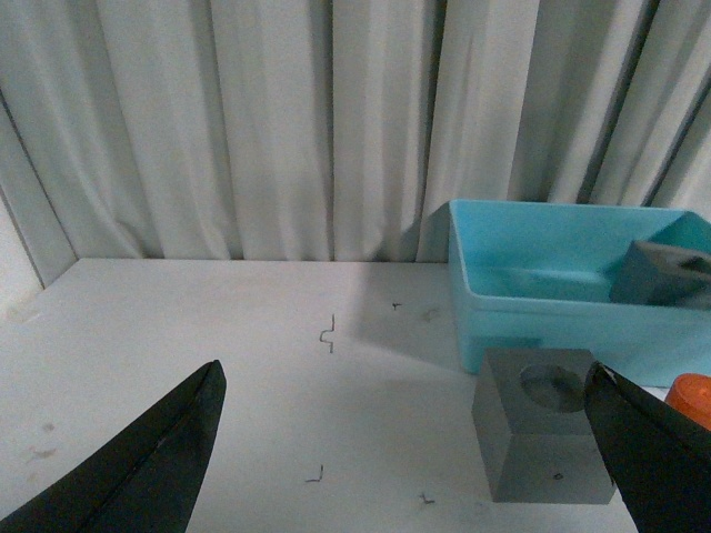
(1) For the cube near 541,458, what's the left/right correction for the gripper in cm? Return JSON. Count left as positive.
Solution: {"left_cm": -12.4}
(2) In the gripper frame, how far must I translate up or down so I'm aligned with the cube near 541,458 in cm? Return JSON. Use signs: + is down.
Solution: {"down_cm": 20.1}
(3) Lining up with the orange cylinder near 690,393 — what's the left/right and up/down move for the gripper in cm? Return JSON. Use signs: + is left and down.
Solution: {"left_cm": -24.4, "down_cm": 17.4}
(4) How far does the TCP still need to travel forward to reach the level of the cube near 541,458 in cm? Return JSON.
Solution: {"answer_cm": 12.7}
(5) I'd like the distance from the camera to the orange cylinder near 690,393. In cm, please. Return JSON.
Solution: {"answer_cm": 33.0}
